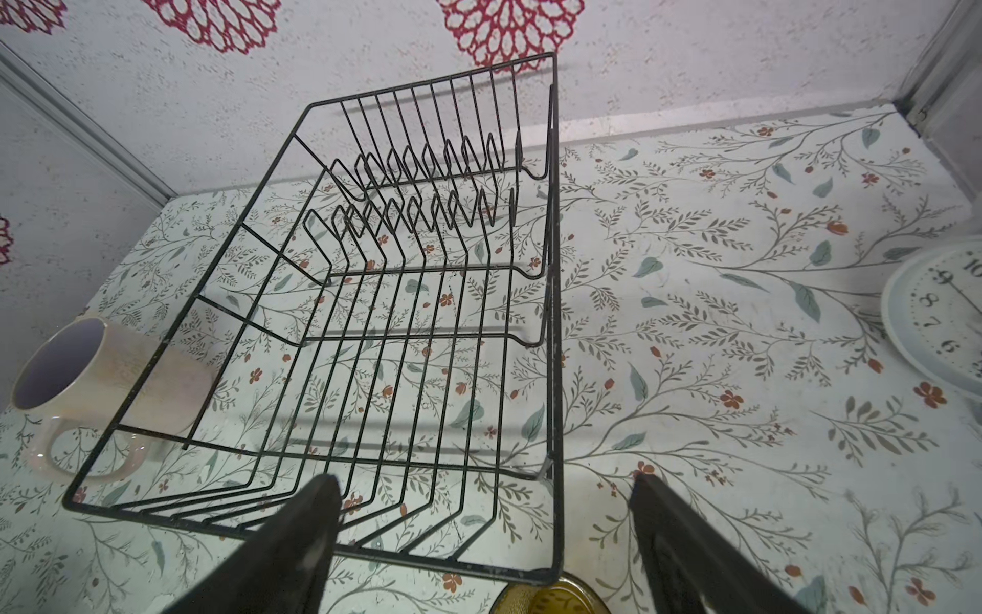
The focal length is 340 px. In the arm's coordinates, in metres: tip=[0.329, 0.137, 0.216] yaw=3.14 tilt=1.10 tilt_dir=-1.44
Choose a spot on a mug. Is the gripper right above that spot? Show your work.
Mug: pixel (93, 376)
Where the gripper would land: (553, 532)
Offset right in the image ≈ -0.371 m
Offset up in the image ≈ 0.109 m
Image right, in the arm's axes = (cos(yaw), sin(yaw)) = (cos(3.14), sin(3.14)) = (-1.000, 0.002)
Image up, in the arm's axes = (-sin(yaw), cos(yaw)) = (-0.002, -1.000)
Move = offset right × image right + offset up × image up = -0.371 × (-1.000, 0.002) + 0.109 × (-0.002, -1.000) = (0.371, -0.110) m
New position = tip + move = (0.329, 0.137) + (0.371, -0.110) = (0.700, 0.027) m
Length of the move = √(0.371² + (-0.110)²) = 0.387 m
Lined up (within 0.02 m)? 0.387 ≥ 0.02, so no
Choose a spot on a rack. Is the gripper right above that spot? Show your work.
Rack: pixel (383, 352)
Where the gripper would land: (553, 532)
Offset right in the image ≈ -0.162 m
Offset up in the image ≈ 0.156 m
Image right, in the arm's axes = (cos(yaw), sin(yaw)) = (cos(3.14), sin(3.14)) = (-1.000, 0.002)
Image up, in the arm's axes = (-sin(yaw), cos(yaw)) = (-0.002, -1.000)
Move = offset right × image right + offset up × image up = -0.162 × (-1.000, 0.002) + 0.156 × (-0.002, -1.000) = (0.162, -0.156) m
New position = tip + move = (0.329, 0.137) + (0.162, -0.156) = (0.491, -0.019) m
Length of the move = √(0.162² + (-0.156)²) = 0.225 m
Lined up (within 0.02 m)? 0.225 ≥ 0.02, so no
